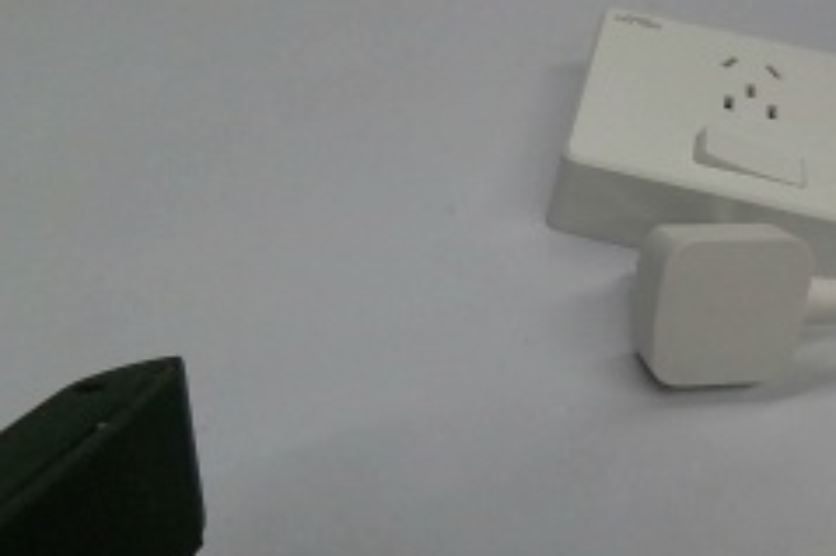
Which side edge, right or left, could the plug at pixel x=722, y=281 reach only after the longer sideways trip? Return JSON. Answer: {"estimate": "left"}
Taking min over x of the image's centre point and the plug, which would be picked, the centre or the object? Return JSON. Answer: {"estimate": "the centre"}
